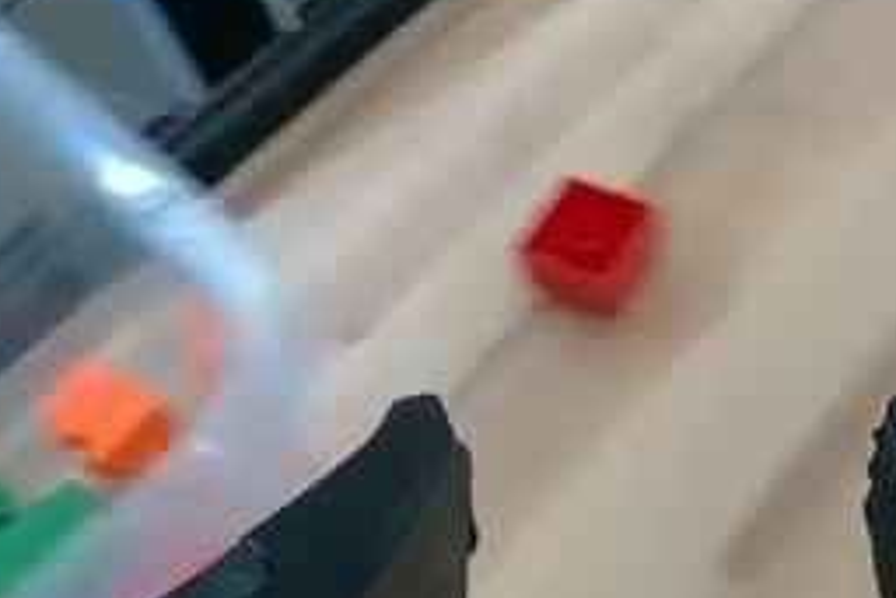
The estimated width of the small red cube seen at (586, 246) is 3.5 centimetres.
